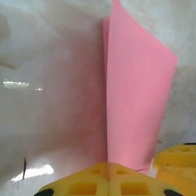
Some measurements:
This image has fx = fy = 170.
the paper at [135, 102] left or right of hand - right
